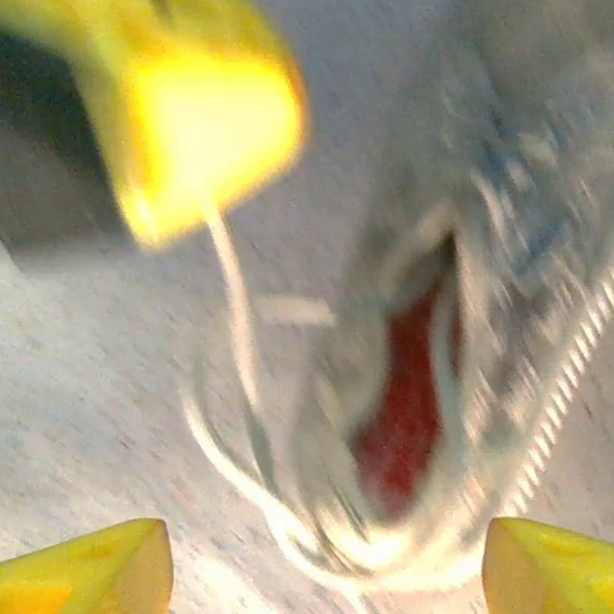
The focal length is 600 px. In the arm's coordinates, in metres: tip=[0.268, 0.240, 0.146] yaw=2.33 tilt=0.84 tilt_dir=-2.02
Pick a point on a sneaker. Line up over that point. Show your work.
Sneaker: pixel (544, 185)
Where the gripper would land: (425, 537)
Error right in the picture ≈ 0.041 m
Error up in the picture ≈ 0.102 m
Picture right, in the arm's axes = (cos(yaw), sin(yaw)) = (cos(2.33), sin(2.33)) = (-0.688, 0.725)
Picture up, in the arm's axes = (-sin(yaw), cos(yaw)) = (-0.725, -0.688)
Move = error right * picture right + error up * picture up = 0.041 * (-0.688, 0.725) + 0.102 * (-0.725, -0.688) = (-0.102, -0.040) m
Target = tip + move = (0.268, 0.240) + (-0.102, -0.040) = (0.166, 0.200) m
Distance to move = sqrt((-0.102)^2 + (-0.040)^2) = 0.110 m
Lined up to begin with (within 0.02 m)? 0.110 >= 0.02, so no
